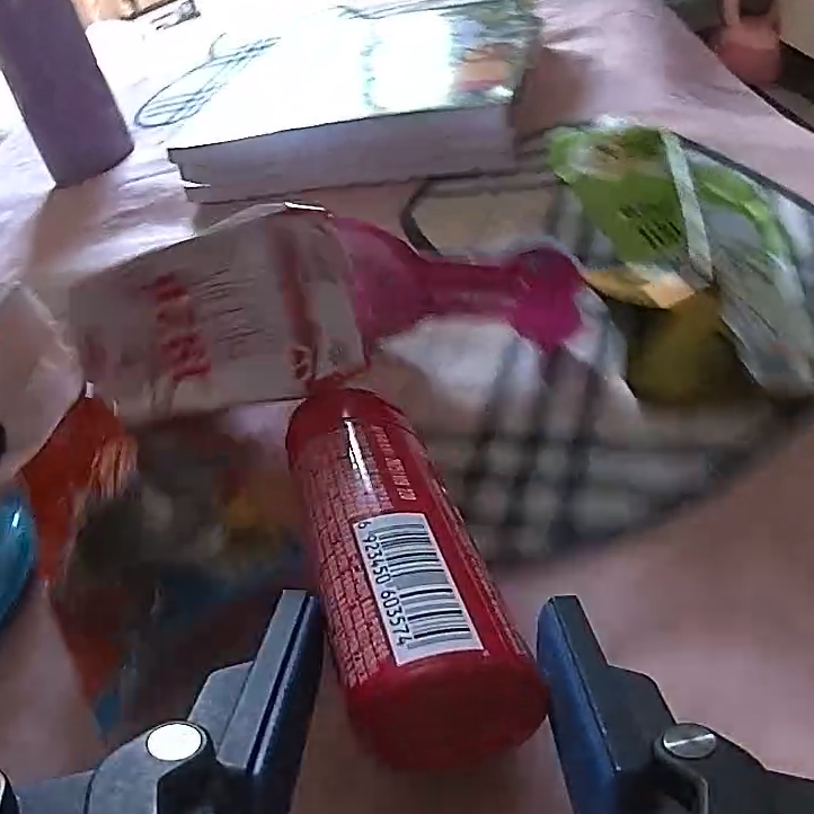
Q1. Can I get the width of the red tube in cm? Just the number.
A1. 2.7

Q2. what is distance of the pink brush to the camera
(Unit: cm) Just the number.
A2. 17.8

Q3. Give me the depth of the red tube. (Unit: cm) Just the number.
A3. 9.3

Q4. Let me know the depth of the purple flask. (Unit: cm) Just the number.
A4. 31.0

Q5. Estimate the real-world distance between the purple flask at [24, 7] and the red tube at [443, 683]. (Unit: cm) Just the number.
A5. 43.7

